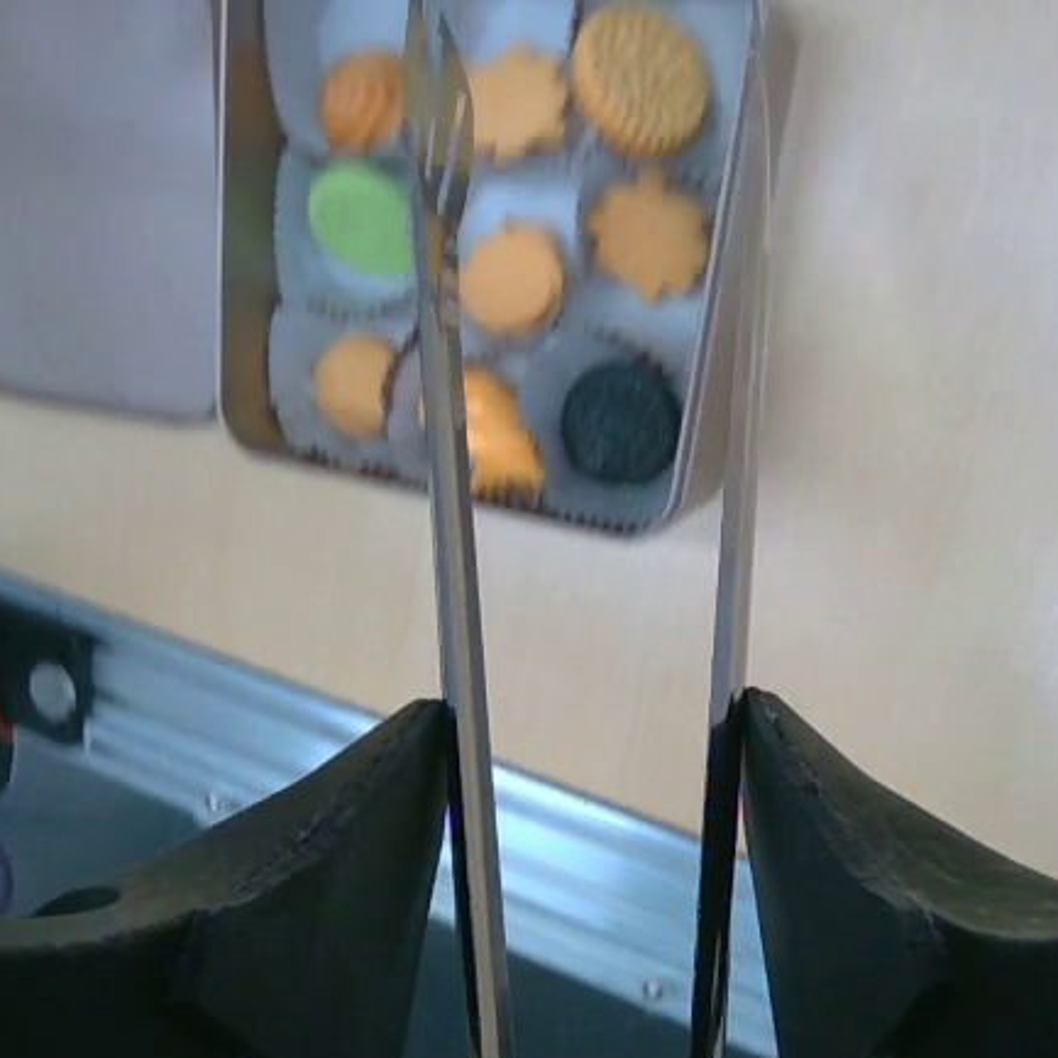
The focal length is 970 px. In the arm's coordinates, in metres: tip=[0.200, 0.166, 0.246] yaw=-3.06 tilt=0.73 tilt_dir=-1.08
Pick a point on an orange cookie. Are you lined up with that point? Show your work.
Orange cookie: pixel (641, 74)
Going straight down, the gripper lands at: (816, 520)
Offset right in the picture ≈ -0.057 m
Offset up in the picture ≈ 0.149 m
Picture right, in the arm's axes = (cos(yaw), sin(yaw)) = (cos(-3.06), sin(-3.06)) = (-0.997, -0.082)
Picture up, in the arm's axes = (-sin(yaw), cos(yaw)) = (0.082, -0.997)
Move = offset right · picture right + offset up · picture up = -0.057 · (-0.997, -0.082) + 0.149 · (0.082, -0.997) = (0.069, -0.144) m
Target = tip + move = (0.200, 0.166) + (0.069, -0.144) = (0.269, 0.022) m
Length of the move = √(0.069² + (-0.144)²) = 0.160 m
Lined up (within 0.02 m)? 0.160 ≥ 0.02, so no
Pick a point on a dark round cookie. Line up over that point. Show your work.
Dark round cookie: pixel (619, 409)
Going straight down, the gripper lands at: (816, 520)
Offset right in the picture ≈ -0.070 m
Offset up in the picture ≈ 0.040 m
Picture right, in the arm's axes = (cos(yaw), sin(yaw)) = (cos(-3.06), sin(-3.06)) = (-0.997, -0.082)
Picture up, in the arm's axes = (-sin(yaw), cos(yaw)) = (0.082, -0.997)
Move = offset right · picture right + offset up · picture up = -0.070 · (-0.997, -0.082) + 0.040 · (0.082, -0.997) = (0.073, -0.034) m
Target = tip + move = (0.200, 0.166) + (0.073, -0.034) = (0.273, 0.132) m
Length of the move = √(0.073² + (-0.034)²) = 0.081 m
Already lined up (within 0.02 m)? 0.081 ≥ 0.02, so no
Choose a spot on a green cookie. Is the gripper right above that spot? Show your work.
Green cookie: pixel (360, 218)
Going straight down, the gripper lands at: (816, 520)
Offset right in the picture ≈ -0.165 m
Offset up in the picture ≈ 0.111 m
Picture right, in the arm's axes = (cos(yaw), sin(yaw)) = (cos(-3.06), sin(-3.06)) = (-0.997, -0.082)
Picture up, in the arm's axes = (-sin(yaw), cos(yaw)) = (0.082, -0.997)
Move = offset right · picture right + offset up · picture up = -0.165 · (-0.997, -0.082) + 0.111 · (0.082, -0.997) = (0.174, -0.097) m
Target = tip + move = (0.200, 0.166) + (0.174, -0.097) = (0.374, 0.069) m
Length of the move = √(0.174² + (-0.097)²) = 0.199 m
Lined up (within 0.02 m)? 0.199 ≥ 0.02, so no
